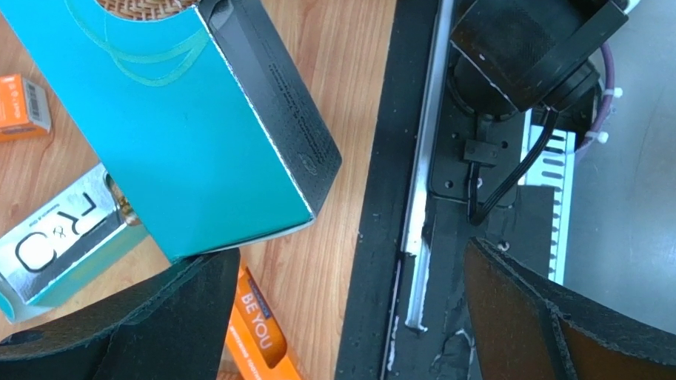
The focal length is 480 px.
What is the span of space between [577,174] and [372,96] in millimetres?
182

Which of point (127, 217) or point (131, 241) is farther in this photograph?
point (131, 241)

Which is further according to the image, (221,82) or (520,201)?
(520,201)

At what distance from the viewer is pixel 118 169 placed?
115 mm

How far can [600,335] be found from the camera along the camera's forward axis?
7.6 cm

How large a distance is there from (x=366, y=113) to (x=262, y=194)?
0.961 feet

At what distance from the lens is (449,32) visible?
1.337 ft

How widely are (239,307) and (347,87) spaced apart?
19.3 cm

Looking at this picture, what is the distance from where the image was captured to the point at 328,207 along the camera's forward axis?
1.251 ft

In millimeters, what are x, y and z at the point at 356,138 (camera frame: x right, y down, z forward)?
(15, -42, 391)

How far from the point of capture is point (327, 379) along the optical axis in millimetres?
361

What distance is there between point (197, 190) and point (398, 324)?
0.938 ft

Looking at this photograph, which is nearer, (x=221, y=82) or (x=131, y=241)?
(x=221, y=82)

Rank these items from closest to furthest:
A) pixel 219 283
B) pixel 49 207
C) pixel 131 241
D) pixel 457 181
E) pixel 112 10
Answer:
pixel 112 10
pixel 219 283
pixel 49 207
pixel 131 241
pixel 457 181

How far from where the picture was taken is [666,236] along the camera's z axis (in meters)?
0.385

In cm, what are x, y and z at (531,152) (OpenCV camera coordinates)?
(13.7, -2.6, 33.6)

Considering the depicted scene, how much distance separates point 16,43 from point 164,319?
400mm

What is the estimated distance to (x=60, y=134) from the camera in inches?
14.95

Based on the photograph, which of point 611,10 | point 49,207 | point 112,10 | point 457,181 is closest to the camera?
point 112,10

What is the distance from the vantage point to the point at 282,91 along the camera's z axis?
0.122 metres

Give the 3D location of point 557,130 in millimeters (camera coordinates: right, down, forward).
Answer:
(185, -50, 398)

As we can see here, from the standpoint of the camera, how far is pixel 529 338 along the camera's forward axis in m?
0.095

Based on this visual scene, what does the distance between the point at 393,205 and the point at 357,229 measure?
0.116ft
